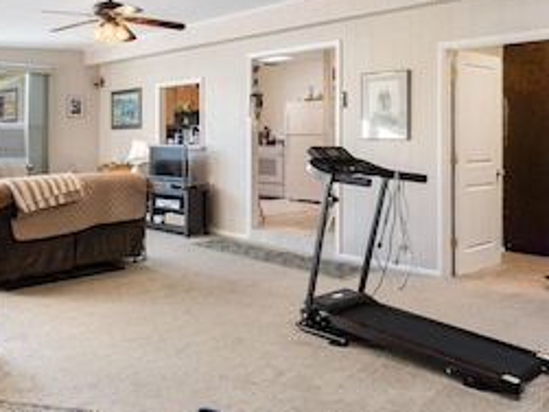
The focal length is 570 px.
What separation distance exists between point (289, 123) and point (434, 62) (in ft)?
16.7

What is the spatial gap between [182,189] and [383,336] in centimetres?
393

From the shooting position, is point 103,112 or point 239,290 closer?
point 239,290

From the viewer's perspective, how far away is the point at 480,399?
2.94 m

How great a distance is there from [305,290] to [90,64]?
537 centimetres

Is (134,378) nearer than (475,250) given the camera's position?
Yes

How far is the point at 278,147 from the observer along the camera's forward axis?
1017 centimetres

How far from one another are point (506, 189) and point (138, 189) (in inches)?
149

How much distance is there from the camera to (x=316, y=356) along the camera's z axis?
10.9ft

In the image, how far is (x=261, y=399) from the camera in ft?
9.00

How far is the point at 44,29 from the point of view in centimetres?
618

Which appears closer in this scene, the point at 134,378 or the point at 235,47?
the point at 134,378

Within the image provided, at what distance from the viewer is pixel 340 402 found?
9.15 feet

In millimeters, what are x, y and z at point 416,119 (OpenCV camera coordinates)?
(1154, -767, 5179)

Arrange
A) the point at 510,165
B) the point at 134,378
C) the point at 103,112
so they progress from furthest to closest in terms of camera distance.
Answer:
the point at 103,112
the point at 510,165
the point at 134,378

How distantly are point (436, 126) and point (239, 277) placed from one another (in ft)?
6.84

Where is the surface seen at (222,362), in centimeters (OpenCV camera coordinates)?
(-31, 82, 312)

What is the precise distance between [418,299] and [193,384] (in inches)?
88.0

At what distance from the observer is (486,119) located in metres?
5.46

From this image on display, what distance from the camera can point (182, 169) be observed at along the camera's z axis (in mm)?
6822

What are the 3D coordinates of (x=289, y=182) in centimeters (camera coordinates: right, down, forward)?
(16, -43, 1002)

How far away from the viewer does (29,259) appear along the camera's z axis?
14.2 feet

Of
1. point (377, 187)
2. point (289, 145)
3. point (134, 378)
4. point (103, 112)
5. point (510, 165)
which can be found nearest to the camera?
point (134, 378)
